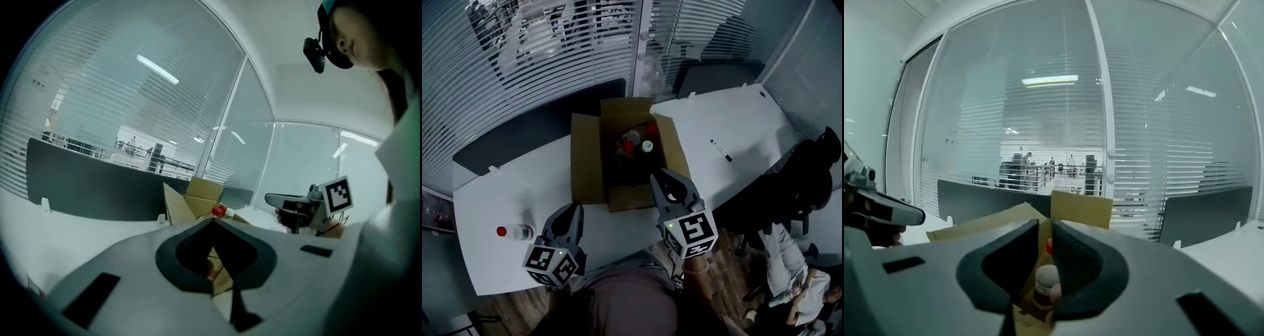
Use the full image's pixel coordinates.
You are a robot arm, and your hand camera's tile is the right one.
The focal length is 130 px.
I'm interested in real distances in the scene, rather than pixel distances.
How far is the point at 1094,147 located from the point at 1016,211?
38.4 cm

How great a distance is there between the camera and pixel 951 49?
62.1cm

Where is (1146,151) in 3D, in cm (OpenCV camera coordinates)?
(37.3, -6.2, 47.7)

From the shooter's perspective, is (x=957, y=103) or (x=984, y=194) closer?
(x=984, y=194)

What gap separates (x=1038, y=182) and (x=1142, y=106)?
0.559 metres

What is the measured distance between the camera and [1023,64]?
559 mm

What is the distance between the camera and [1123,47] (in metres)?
0.462

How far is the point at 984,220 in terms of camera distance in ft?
0.892

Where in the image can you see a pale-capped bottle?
(1044, 280)

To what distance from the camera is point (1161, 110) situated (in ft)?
1.500

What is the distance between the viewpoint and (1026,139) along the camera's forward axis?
0.584 meters

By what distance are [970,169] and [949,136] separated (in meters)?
0.278

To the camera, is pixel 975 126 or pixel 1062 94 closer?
pixel 1062 94

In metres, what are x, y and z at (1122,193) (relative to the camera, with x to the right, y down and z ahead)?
(0.270, 0.104, 0.493)

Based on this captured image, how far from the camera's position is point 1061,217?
1.230 feet

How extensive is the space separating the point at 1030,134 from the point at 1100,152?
315mm

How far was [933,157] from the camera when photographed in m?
0.676

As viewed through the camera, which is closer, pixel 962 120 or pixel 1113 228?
pixel 1113 228
